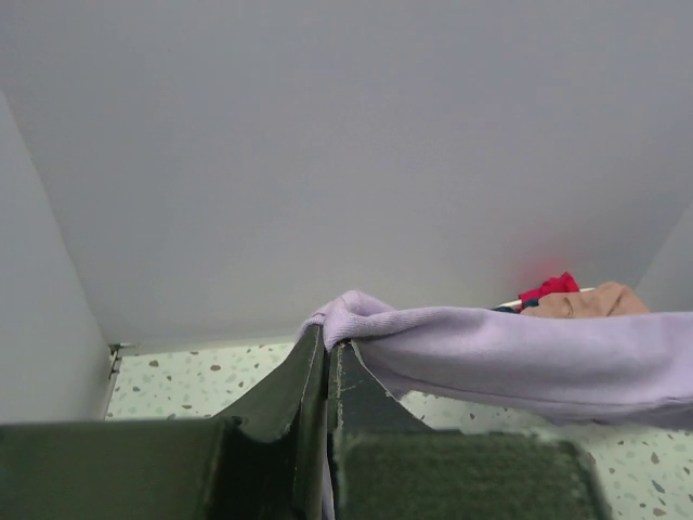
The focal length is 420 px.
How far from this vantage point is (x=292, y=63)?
56.7 centimetres

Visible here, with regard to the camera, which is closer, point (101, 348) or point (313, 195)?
point (313, 195)

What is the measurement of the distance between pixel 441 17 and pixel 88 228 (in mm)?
616

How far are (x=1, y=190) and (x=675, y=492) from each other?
1084 millimetres

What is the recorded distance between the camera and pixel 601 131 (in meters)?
0.727

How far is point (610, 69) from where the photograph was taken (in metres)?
0.658

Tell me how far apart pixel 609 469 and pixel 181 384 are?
0.757 m

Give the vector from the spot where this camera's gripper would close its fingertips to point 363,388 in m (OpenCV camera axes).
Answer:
(0.010, 0.002, -0.059)

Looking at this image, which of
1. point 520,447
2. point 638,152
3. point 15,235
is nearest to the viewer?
point 520,447

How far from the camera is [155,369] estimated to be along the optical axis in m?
0.785

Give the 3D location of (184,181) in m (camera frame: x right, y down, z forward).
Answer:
(-0.261, -0.126, 0.648)

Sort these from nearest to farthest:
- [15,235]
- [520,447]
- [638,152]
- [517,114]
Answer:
[520,447] < [15,235] < [517,114] < [638,152]

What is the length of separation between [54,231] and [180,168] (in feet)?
0.735

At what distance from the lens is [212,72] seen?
554 millimetres

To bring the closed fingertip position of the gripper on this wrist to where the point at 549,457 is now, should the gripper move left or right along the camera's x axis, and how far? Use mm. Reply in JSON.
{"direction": "right", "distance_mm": 23}

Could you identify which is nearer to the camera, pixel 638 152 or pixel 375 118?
pixel 375 118

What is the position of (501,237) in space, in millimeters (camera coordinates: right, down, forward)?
(294, -51, 835)

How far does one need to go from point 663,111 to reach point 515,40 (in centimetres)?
33.4

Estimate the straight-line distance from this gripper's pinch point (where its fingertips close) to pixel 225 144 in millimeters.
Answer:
546

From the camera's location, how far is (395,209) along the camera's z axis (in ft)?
2.457

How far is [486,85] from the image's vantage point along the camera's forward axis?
25.08 inches

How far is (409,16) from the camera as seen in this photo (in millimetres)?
556

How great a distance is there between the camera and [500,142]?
70.3cm

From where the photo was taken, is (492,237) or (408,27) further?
(492,237)

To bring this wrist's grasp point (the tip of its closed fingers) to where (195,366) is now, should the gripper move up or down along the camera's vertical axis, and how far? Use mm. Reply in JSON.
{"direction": "down", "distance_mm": 171}

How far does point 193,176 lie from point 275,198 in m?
0.131

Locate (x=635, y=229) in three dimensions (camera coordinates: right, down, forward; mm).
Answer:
(602, -73, 893)
